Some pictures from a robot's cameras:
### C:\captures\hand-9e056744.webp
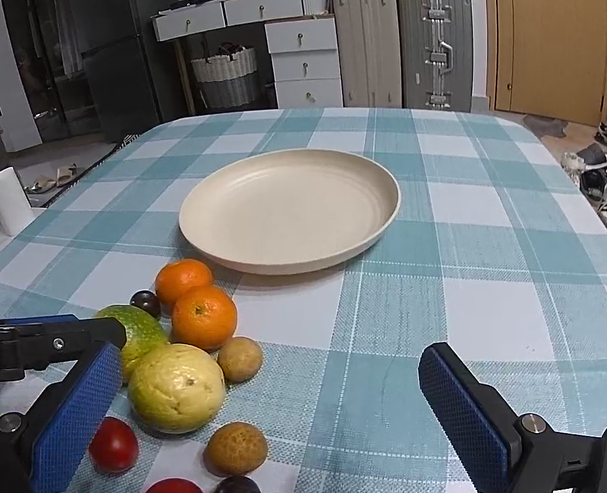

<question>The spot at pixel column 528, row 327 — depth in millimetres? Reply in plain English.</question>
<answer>215 mm or so.</answer>
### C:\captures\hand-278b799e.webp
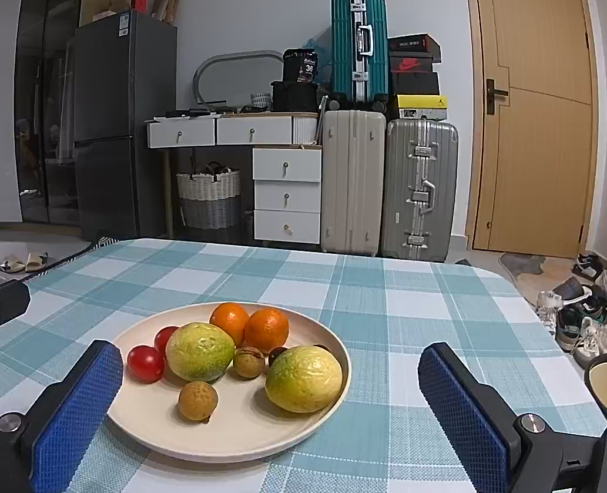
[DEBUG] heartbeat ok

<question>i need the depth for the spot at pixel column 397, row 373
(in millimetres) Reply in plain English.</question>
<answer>Roughly 300 mm.</answer>
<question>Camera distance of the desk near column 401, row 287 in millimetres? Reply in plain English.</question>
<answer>About 472 mm.</answer>
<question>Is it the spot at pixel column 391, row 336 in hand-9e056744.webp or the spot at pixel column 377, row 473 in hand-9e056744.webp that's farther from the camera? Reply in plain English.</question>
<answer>I think the spot at pixel column 391, row 336 in hand-9e056744.webp.</answer>
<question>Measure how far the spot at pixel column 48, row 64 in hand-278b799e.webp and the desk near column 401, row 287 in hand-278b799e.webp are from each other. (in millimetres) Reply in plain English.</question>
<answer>approx 2878 mm</answer>
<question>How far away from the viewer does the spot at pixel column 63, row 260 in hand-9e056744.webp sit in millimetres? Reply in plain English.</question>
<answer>It's roughly 326 mm from the lens.</answer>
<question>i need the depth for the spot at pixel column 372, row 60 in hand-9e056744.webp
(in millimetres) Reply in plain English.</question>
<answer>Roughly 1560 mm from the viewpoint.</answer>
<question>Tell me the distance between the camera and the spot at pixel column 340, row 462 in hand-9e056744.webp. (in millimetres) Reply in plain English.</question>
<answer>Maybe 159 mm.</answer>
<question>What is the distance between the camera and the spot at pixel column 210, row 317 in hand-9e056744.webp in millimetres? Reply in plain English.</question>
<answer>The spot at pixel column 210, row 317 in hand-9e056744.webp sits about 209 mm away.</answer>
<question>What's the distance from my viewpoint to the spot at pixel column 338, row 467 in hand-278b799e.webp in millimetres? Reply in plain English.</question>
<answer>It's 199 mm away.</answer>
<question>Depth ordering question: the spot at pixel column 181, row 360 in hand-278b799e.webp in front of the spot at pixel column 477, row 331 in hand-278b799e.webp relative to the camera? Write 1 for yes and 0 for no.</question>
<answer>1</answer>
